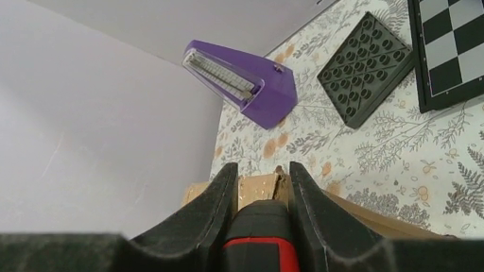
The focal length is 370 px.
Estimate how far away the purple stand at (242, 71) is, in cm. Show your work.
Physical size ≈ 18.3 cm
Edge pixels: (210, 43), (289, 111)
Apparent size = √((289 − 210)² + (111 − 43)²) = 104 px
Depth = focal length × physical size / apparent size = 370 × 18.3 / 104 = 65.1 cm
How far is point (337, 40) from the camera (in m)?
0.632
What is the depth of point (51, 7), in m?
0.820
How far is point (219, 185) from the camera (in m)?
0.117
